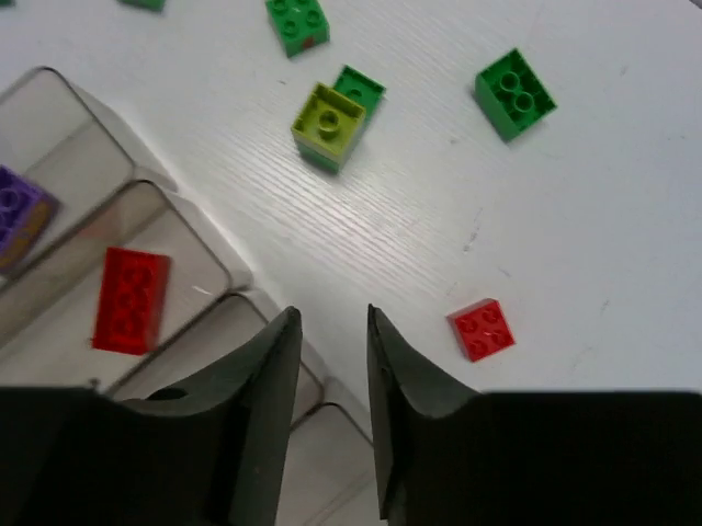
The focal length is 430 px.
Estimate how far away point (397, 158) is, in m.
0.298
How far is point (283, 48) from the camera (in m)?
0.294
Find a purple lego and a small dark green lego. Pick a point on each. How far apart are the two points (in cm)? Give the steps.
Purple lego: pixel (27, 207), depth: about 26.4 cm
Small dark green lego: pixel (510, 93), depth: about 27.6 cm
Difference across the image: about 31.3 cm
Depth difference = 27.6 - 26.4 = 1.2 cm
Straight-line distance = sqrt(difference across the image^2 + depth difference^2) = sqrt(31.3^2 + 1.2^2) = 31.3 cm
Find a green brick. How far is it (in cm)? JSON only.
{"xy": [301, 24], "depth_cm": 27.6}
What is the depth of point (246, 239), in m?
0.293
